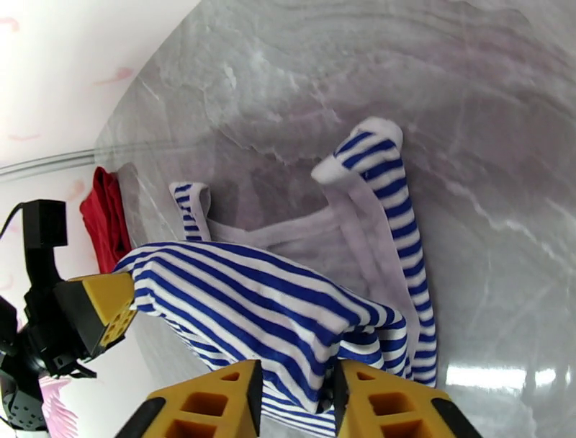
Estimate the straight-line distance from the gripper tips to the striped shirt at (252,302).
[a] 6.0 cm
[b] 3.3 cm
[b] 3.3 cm
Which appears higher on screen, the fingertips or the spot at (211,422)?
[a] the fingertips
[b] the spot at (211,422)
[a] the fingertips
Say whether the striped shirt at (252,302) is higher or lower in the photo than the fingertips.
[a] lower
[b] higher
[b] higher
